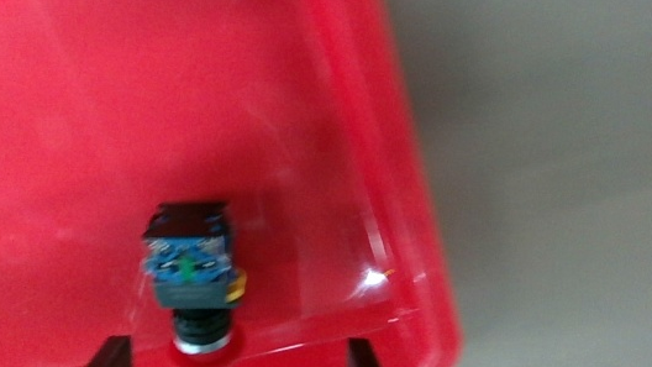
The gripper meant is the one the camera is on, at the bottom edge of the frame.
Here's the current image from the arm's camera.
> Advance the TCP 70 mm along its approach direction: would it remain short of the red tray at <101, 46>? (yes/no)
No.
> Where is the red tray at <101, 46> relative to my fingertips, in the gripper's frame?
In the end effector's own frame, reaching the red tray at <101, 46> takes a move of 0.056 m to the left, 0.111 m up and 0.034 m forward.
